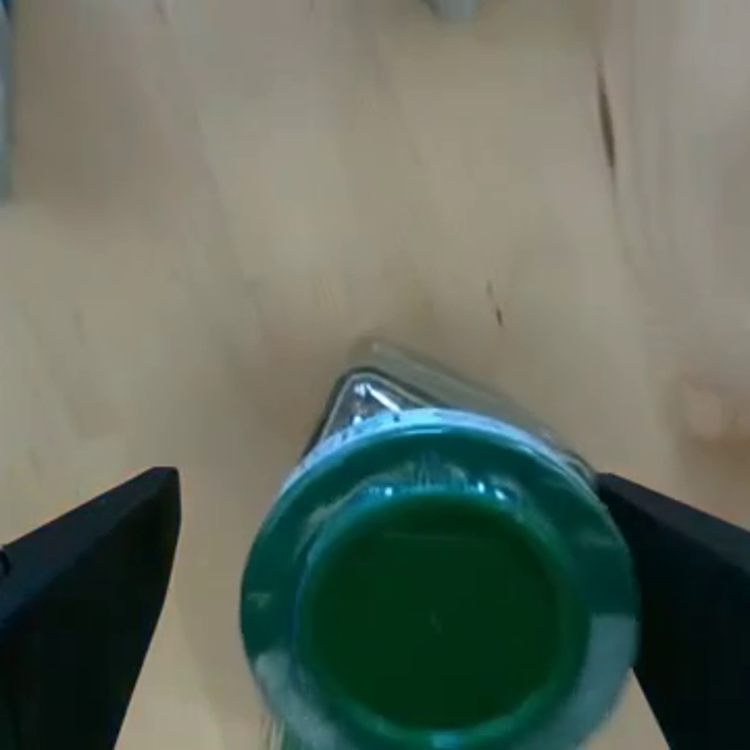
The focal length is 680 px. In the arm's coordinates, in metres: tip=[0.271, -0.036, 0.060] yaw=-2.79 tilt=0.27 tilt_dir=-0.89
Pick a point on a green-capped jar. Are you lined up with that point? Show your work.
Green-capped jar: pixel (436, 594)
Spot straight below the gripper: (376, 499)
Gap right in the picture ≈ 0.007 m
Gap up in the picture ≈ -0.001 m
Picture right, in the arm's axes = (cos(yaw), sin(yaw)) = (cos(-2.79), sin(-2.79)) = (-0.939, -0.344)
Picture up, in the arm's axes = (-sin(yaw), cos(yaw)) = (0.344, -0.939)
Move = gap right × picture right + gap up × picture up = 0.007 × (-0.939, -0.344) + (-0.001) × (0.344, -0.939) = (-0.007, -0.001) m
New position = tip + move = (0.271, -0.036) + (-0.007, -0.001) = (0.264, -0.037) m
Length of the move = √((-0.007)² + (-0.001)²) = 0.007 m
Lined up (within 0.02 m)? 0.007 < 0.02, so yes
